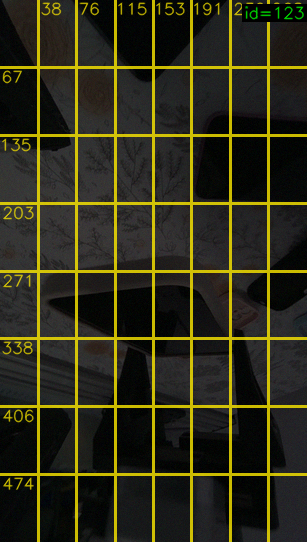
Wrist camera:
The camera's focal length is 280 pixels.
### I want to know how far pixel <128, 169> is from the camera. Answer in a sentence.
It's about 23.1cm away.

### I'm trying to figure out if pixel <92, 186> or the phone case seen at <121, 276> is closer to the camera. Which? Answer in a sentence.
The phone case seen at <121, 276> is closer.

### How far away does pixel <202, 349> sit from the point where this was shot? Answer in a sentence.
It's roughly 20.1cm from the lens.

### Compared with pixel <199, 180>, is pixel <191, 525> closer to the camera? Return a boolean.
True

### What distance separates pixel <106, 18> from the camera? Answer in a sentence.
It's 16.0cm away.

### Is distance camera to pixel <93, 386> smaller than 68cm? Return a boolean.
True

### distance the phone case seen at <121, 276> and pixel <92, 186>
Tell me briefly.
About 15.8cm apart.

